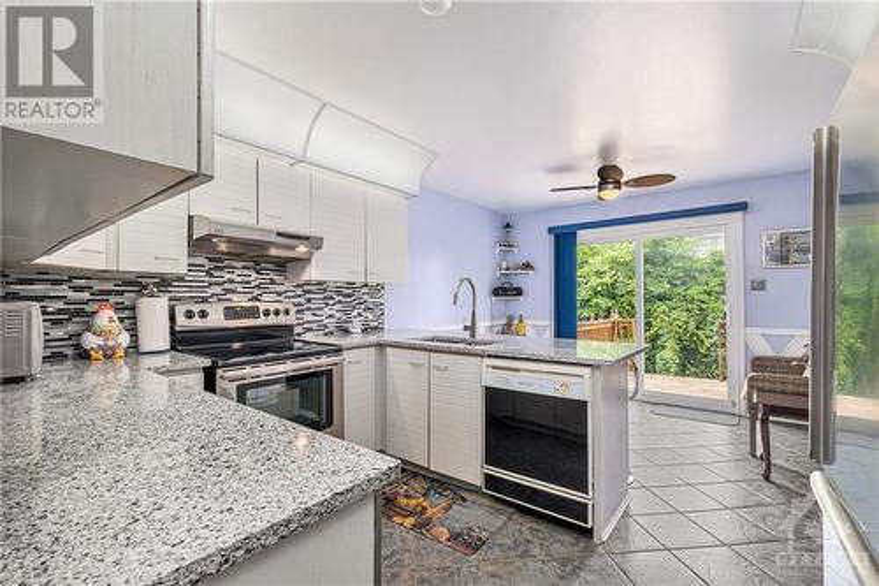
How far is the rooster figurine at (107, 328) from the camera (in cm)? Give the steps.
Endpoints: (103, 302), (103, 359)
Real span ≈ 27.9 cm
Apparent span = 359 − 302 = 57 px
Focal length ≈ 400 px
Depth = focal length × real span ÷ apparent span = 400 × 27.9 ÷ 57 = 195.8 cm
